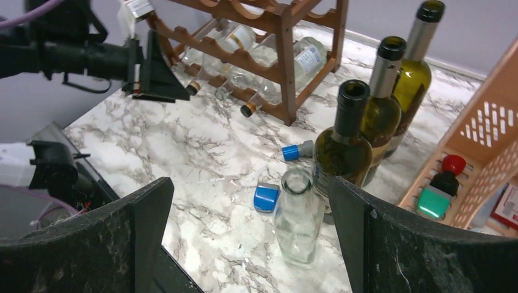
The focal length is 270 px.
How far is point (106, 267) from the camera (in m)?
0.084
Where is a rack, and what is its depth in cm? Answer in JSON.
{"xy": [281, 15], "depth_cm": 38.7}
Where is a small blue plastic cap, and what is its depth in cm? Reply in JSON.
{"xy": [290, 151], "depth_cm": 53.5}
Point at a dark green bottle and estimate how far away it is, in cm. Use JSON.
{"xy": [342, 152], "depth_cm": 30.8}
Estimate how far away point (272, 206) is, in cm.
48.3
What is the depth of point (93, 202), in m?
0.555
